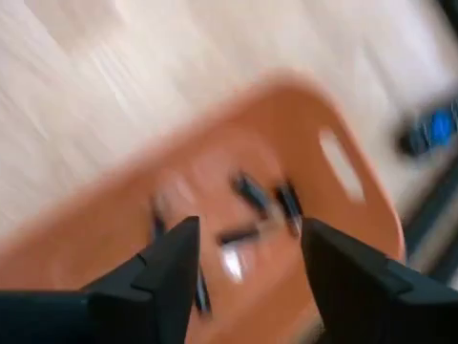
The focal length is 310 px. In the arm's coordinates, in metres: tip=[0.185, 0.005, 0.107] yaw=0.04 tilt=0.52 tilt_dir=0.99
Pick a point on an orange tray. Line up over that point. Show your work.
Orange tray: at (257, 139)
Where the gripper would land: (185, 208)
Offset right in the picture ≈ 0.056 m
Offset up in the picture ≈ 0.054 m
Picture right, in the arm's axes = (cos(yaw), sin(yaw)) = (cos(0.04), sin(0.04)) = (0.999, 0.040)
Picture up, in the arm's axes = (-sin(yaw), cos(yaw)) = (-0.040, 0.999)
Move = offset right × picture right + offset up × picture up = 0.056 × (0.999, 0.040) + 0.054 × (-0.040, 0.999) = (0.054, 0.056) m
Goal = tip + move = (0.185, 0.005) + (0.054, 0.056) = (0.239, 0.061) m
Length of the move = √(0.054² + 0.056²) = 0.078 m
Lined up before the move (within 0.02 m)? 0.078 ≥ 0.02, so no
